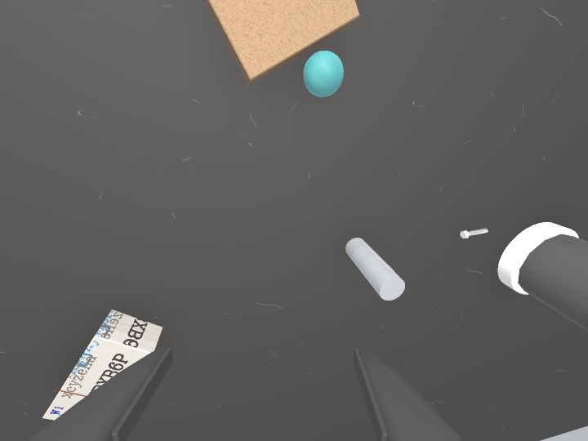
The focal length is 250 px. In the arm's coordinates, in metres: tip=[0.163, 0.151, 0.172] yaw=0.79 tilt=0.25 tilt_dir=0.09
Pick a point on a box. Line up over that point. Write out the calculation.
Box: pixel (105, 358)
Spot straight below the gripper: (250, 221)
Error right in the image ≈ -0.124 m
Error up in the image ≈ -0.101 m
Image right, in the arm's axes = (cos(yaw), sin(yaw)) = (cos(0.79), sin(0.79)) = (0.704, 0.710)
Image up, in the arm's axes = (-sin(yaw), cos(yaw)) = (-0.710, 0.704)
Move = error right * image right + error up * image up = -0.124 * (0.704, 0.710) + (-0.101) * (-0.710, 0.704) = (-0.016, -0.159) m
Goal = tip + move = (0.163, 0.151) + (-0.016, -0.159) = (0.147, -0.008) m
Length of the move = sqrt((-0.016)^2 + (-0.159)^2) = 0.160 m
Lined up before moving (within 0.02 m)? 0.160 >= 0.02, so no
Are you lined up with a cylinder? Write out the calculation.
Cylinder: pixel (375, 269)
Spot straight below the gripper: (250, 221)
Error right in the image ≈ 0.095 m
Error up in the image ≈ -0.027 m
Image right, in the arm's axes = (cos(yaw), sin(yaw)) = (cos(0.79), sin(0.79)) = (0.704, 0.710)
Image up, in the arm's axes = (-sin(yaw), cos(yaw)) = (-0.710, 0.704)
Move = error right * image right + error up * image up = 0.095 * (0.704, 0.710) + (-0.027) * (-0.710, 0.704) = (0.086, 0.048) m
Goal = tip + move = (0.163, 0.151) + (0.086, 0.048) = (0.249, 0.199) m
Length of the move = sqrt(0.086^2 + 0.048^2) = 0.098 m
Lined up (within 0.02 m)? 0.098 >= 0.02, so no
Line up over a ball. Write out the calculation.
Ball: pixel (323, 73)
Spot straight below the gripper: (250, 221)
Error right in the image ≈ 0.051 m
Error up in the image ≈ 0.111 m
Image right, in the arm's axes = (cos(yaw), sin(yaw)) = (cos(0.79), sin(0.79)) = (0.704, 0.710)
Image up, in the arm's axes = (-sin(yaw), cos(yaw)) = (-0.710, 0.704)
Move = error right * image right + error up * image up = 0.051 * (0.704, 0.710) + 0.111 * (-0.710, 0.704) = (-0.043, 0.114) m
Goal = tip + move = (0.163, 0.151) + (-0.043, 0.114) = (0.120, 0.265) m
Length of the move = sqrt((-0.043)^2 + 0.114^2) = 0.122 m
Lined up before moving (within 0.02 m)? 0.122 >= 0.02, so no
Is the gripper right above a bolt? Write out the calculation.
Bolt: pixel (472, 233)
Spot straight below the gripper: (250, 221)
Error right in the image ≈ 0.233 m
Error up in the image ≈ -0.027 m
Image right, in the arm's axes = (cos(yaw), sin(yaw)) = (cos(0.79), sin(0.79)) = (0.704, 0.710)
Image up, in the arm's axes = (-sin(yaw), cos(yaw)) = (-0.710, 0.704)
Move = error right * image right + error up * image up = 0.233 * (0.704, 0.710) + (-0.027) * (-0.710, 0.704) = (0.183, 0.146) m
Goal = tip + move = (0.163, 0.151) + (0.183, 0.146) = (0.346, 0.297) m
Length of the move = sqrt(0.183^2 + 0.146^2) = 0.234 m
Lined up (within 0.02 m)? 0.234 >= 0.02, so no
